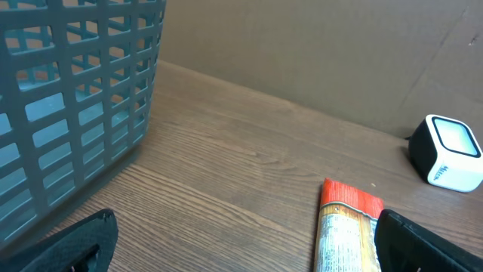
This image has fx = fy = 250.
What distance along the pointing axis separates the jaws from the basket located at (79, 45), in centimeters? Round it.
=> ~11 cm.
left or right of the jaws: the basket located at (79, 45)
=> Left.
